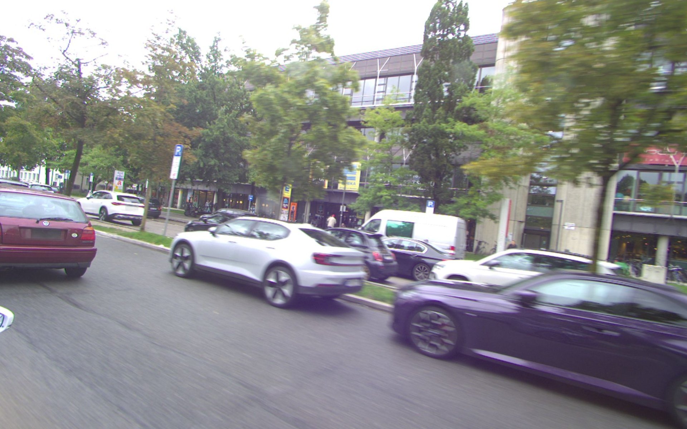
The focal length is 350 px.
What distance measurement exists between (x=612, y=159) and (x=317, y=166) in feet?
24.5

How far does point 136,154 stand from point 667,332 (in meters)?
16.6

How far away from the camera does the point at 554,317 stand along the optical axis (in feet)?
13.3

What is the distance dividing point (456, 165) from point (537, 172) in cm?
2100

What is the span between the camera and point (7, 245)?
4078mm

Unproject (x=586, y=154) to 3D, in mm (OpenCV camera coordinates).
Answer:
(4083, -1125, 5972)

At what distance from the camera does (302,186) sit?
1061 centimetres

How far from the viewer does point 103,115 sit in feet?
52.9

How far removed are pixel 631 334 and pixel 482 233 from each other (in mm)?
27144

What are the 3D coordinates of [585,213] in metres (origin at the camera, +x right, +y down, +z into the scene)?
(17.67, -0.75, 25.93)

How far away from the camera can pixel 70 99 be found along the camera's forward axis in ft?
51.4

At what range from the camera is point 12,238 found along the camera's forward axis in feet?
14.9

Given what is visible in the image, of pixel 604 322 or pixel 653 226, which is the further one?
pixel 653 226

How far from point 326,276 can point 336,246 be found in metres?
0.61

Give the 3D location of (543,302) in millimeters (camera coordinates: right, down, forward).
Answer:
(2430, 927, 4322)

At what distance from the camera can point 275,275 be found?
6226 millimetres

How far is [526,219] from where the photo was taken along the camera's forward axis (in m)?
28.4

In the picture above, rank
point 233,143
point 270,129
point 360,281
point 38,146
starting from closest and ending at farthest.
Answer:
point 360,281 → point 270,129 → point 38,146 → point 233,143

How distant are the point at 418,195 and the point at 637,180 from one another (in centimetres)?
1558

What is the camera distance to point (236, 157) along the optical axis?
30180 millimetres

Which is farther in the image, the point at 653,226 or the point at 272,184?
the point at 653,226

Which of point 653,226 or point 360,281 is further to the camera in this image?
point 653,226

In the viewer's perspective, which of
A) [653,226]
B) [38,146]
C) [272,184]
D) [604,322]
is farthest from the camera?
[653,226]
